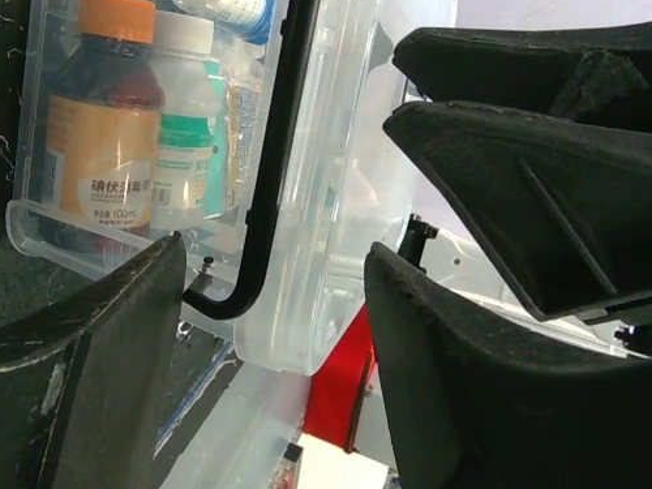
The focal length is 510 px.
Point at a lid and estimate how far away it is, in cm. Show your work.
Location: (108, 14)
Opposite edges: (80, 10), (154, 21)
Size in the image = √((154 − 80)² + (21 − 10)²) = 75 px
Actual size ≈ 2.7 cm
Depth = focal length × actual size ÷ size in the image = 510 × 2.7 ÷ 75 = 18.4 cm
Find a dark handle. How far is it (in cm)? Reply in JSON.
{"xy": [303, 9], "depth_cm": 12.7}
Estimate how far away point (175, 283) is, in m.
0.13
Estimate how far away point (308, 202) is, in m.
0.14
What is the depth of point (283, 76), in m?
0.13
